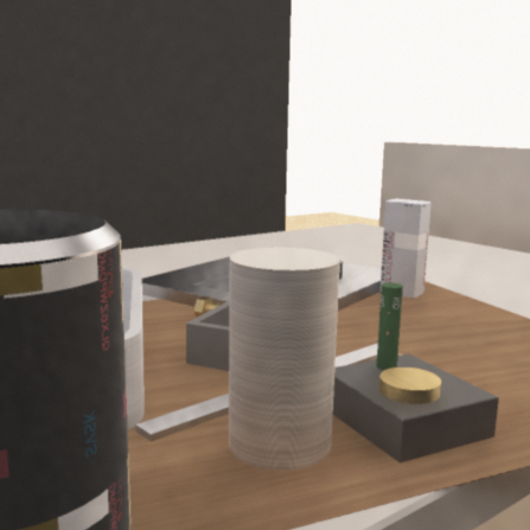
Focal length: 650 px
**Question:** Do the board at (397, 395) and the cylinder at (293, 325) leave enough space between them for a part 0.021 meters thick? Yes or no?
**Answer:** no

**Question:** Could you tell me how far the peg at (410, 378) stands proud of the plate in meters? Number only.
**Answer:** 0.007

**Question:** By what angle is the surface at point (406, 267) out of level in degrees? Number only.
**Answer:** 90

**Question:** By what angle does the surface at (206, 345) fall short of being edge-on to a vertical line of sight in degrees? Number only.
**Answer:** 0

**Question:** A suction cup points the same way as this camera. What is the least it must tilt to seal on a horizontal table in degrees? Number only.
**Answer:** 78

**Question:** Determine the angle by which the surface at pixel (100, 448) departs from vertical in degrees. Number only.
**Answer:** 0

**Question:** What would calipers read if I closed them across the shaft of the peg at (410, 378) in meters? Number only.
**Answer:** 0.028

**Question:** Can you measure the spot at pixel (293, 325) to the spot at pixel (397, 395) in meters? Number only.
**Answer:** 0.068

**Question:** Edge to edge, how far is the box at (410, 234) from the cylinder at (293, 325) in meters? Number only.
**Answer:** 0.255

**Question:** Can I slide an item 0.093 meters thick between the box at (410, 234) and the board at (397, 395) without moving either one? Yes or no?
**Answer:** yes

